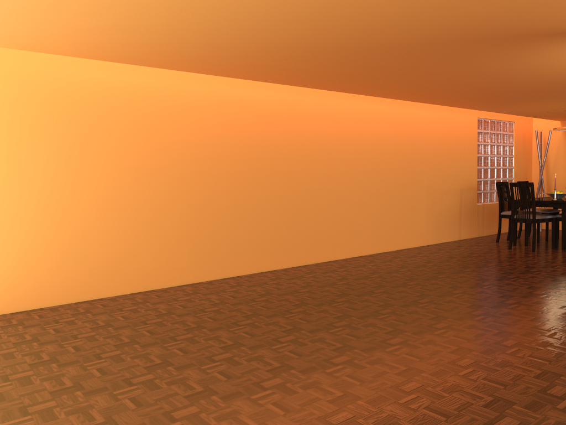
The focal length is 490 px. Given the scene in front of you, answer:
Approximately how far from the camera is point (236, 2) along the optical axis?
2281mm

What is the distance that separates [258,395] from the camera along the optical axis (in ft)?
6.64

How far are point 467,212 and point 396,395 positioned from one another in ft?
17.8

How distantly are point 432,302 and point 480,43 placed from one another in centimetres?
175

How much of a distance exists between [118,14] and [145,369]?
173 centimetres

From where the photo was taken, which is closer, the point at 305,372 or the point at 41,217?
the point at 305,372

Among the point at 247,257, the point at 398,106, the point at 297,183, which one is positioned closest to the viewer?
the point at 247,257

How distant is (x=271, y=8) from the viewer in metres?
2.37

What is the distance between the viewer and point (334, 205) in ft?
17.4

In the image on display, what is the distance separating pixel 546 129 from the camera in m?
7.87

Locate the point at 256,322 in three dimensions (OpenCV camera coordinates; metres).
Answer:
(-0.16, 0.69, 3.06)

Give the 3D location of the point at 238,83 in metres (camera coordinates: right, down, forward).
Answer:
(-0.41, -1.18, 4.49)

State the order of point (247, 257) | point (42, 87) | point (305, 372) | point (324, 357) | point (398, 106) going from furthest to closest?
point (398, 106) → point (247, 257) → point (42, 87) → point (324, 357) → point (305, 372)

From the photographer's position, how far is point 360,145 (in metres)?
5.52

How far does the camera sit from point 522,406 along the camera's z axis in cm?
189

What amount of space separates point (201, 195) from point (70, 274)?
1.25m

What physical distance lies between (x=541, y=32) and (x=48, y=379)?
3.21 m

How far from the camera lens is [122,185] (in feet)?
12.7

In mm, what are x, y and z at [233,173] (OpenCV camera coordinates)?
(-454, -358, 4498)

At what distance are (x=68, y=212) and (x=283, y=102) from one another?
2.26 meters

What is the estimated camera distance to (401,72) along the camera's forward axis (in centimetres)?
389

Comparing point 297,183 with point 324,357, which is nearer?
point 324,357
